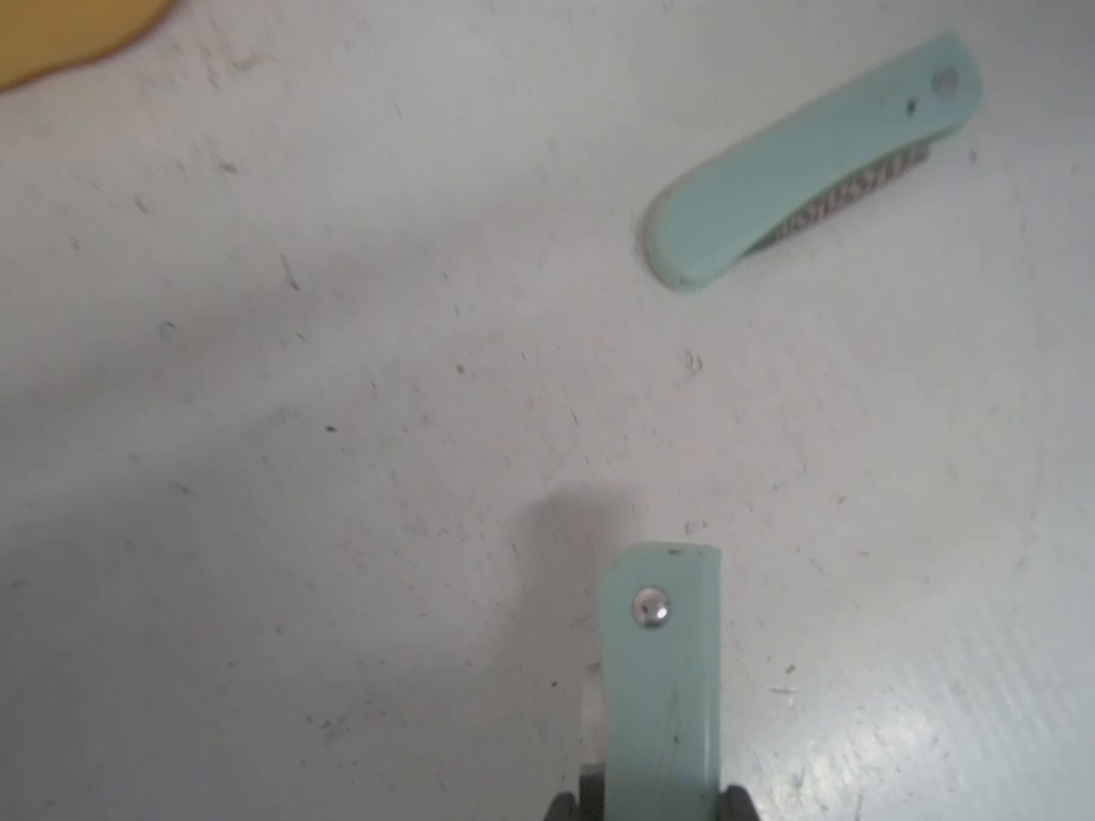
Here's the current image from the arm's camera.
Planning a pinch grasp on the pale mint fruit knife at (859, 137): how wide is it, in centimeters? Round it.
I'd put it at 2 centimeters.
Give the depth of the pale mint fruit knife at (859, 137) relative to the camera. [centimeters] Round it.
Its depth is about 12 centimeters.
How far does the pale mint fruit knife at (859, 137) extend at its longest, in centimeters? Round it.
It's 8 centimeters long.
